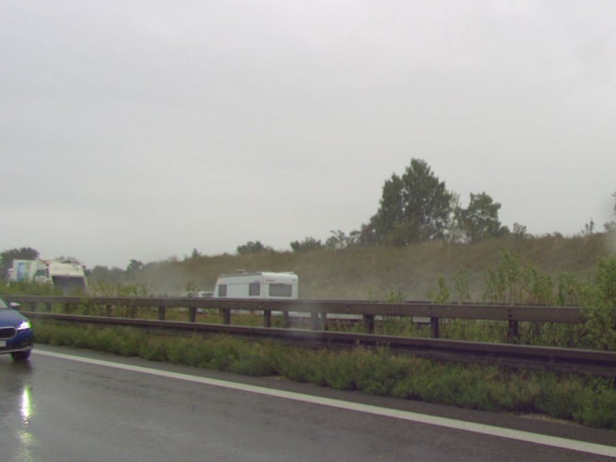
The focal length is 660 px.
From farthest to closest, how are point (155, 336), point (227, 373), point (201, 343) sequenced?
1. point (155, 336)
2. point (201, 343)
3. point (227, 373)

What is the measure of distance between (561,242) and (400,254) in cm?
1401

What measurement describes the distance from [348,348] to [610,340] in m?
4.10

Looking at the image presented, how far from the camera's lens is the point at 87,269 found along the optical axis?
45.5 metres

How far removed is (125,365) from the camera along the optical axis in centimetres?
1309

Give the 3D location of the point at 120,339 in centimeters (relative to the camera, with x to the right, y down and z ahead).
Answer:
(-396, 230, 1522)

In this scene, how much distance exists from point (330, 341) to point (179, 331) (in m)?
4.60

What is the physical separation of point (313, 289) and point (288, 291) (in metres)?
1.51

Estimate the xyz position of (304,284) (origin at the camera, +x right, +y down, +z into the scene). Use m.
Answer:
(-0.11, 2.56, 32.71)

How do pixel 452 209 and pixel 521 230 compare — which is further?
pixel 452 209

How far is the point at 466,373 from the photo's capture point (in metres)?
7.96

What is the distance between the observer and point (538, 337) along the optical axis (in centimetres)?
861

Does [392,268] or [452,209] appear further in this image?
[452,209]

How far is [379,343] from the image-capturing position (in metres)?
9.34

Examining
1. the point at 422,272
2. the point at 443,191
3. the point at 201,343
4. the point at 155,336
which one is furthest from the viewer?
the point at 443,191

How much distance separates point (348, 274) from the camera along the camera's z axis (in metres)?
51.9

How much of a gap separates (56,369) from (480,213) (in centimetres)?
6418

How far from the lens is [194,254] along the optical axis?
82915 mm

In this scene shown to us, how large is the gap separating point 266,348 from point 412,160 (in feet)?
210

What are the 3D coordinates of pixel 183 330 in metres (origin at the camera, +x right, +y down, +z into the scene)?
(-2.39, 1.93, 13.69)

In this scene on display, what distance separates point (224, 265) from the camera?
72.0 metres

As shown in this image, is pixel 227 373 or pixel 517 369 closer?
pixel 517 369

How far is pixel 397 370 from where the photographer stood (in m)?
8.72
